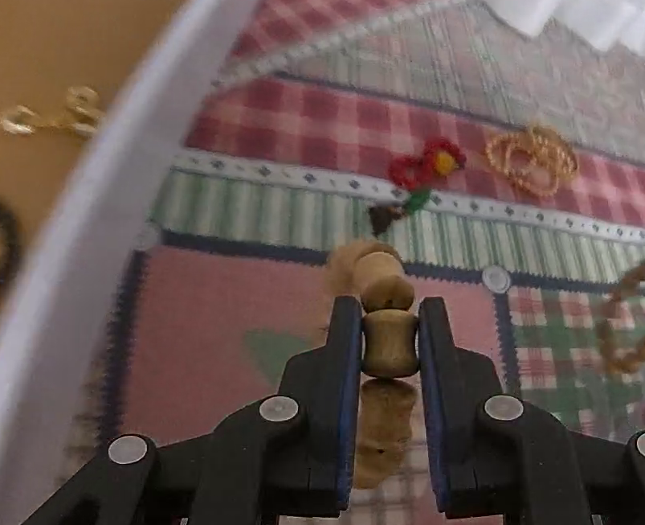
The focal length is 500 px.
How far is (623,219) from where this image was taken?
422 mm

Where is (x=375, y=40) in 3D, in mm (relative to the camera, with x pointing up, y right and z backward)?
(214, 49, -446)

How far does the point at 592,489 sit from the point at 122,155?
0.212 meters

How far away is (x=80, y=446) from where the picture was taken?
0.234 metres

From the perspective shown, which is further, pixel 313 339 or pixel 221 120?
pixel 221 120

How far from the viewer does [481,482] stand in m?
0.068

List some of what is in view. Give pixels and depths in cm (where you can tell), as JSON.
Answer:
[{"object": "red bead bracelet", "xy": [426, 169]}, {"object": "wooden bead bracelet", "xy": [386, 354]}, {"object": "patchwork cloth", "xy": [551, 217], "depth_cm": 39.6}, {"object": "white box", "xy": [85, 217], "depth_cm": 18.8}]

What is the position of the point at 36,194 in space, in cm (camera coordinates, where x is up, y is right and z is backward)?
(3.7, -18.8, -28.4)

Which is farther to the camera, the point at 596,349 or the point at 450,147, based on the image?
the point at 450,147

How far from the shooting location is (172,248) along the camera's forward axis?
30.0cm

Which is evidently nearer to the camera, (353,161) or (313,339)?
(313,339)

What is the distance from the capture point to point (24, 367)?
157 millimetres

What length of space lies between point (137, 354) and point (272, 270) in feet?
0.327

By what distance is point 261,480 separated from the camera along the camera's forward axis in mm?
69

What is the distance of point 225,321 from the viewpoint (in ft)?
0.949

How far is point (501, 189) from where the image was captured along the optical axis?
0.396 metres

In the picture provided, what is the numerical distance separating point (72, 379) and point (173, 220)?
12.5cm
